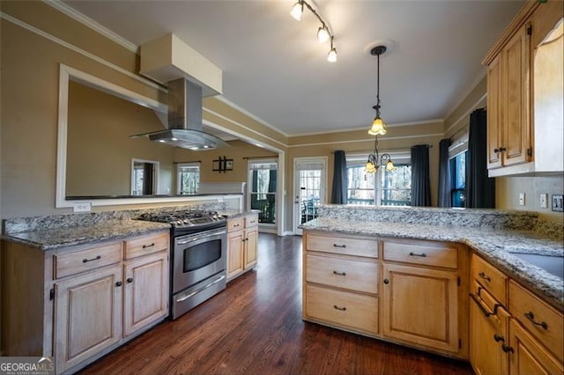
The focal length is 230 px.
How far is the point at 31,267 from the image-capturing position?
144 cm

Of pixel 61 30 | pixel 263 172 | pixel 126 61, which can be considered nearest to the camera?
pixel 61 30

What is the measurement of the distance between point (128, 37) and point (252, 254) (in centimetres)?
293

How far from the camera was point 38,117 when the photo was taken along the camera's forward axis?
69.2 inches

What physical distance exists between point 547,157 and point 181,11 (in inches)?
109

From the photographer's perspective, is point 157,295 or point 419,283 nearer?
point 419,283

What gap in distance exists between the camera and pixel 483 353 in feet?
4.55

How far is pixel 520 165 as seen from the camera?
1458 mm

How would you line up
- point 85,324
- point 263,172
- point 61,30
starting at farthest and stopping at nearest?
point 263,172 > point 61,30 > point 85,324

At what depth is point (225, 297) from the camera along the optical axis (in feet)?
8.61

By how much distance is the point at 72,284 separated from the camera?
4.86ft

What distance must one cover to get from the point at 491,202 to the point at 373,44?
7.08ft

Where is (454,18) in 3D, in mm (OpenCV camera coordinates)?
(1471, -1448, 1966)

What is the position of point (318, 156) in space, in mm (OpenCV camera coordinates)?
(939, -803, 5910)

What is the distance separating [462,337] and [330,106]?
3.58 meters

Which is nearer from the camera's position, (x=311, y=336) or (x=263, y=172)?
(x=311, y=336)

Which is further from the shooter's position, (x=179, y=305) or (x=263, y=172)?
(x=263, y=172)

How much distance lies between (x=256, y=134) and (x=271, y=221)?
8.88 ft

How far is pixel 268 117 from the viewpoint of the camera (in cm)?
475

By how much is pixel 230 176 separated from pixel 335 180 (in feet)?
9.75

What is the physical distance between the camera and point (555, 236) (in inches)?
63.2

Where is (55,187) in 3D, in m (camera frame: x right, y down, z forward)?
(-1.81, 0.00, 1.84)

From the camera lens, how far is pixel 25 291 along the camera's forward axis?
4.84 ft
